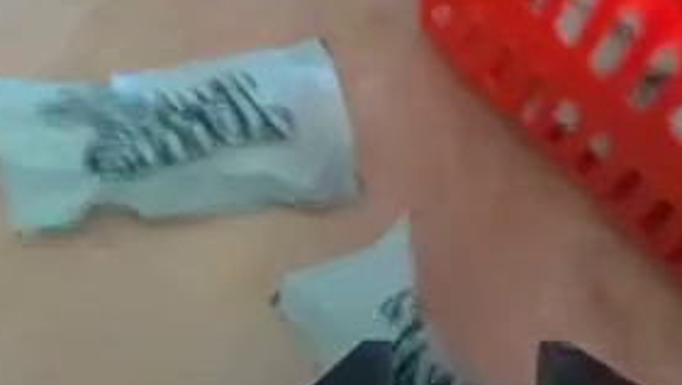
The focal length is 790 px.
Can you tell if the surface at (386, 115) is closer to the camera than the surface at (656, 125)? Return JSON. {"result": false}
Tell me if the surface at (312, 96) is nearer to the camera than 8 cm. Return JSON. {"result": false}
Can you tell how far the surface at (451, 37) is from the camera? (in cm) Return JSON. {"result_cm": 13.6}
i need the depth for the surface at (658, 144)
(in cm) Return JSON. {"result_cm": 10.9}
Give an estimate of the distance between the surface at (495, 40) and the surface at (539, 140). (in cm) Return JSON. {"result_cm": 2.0}
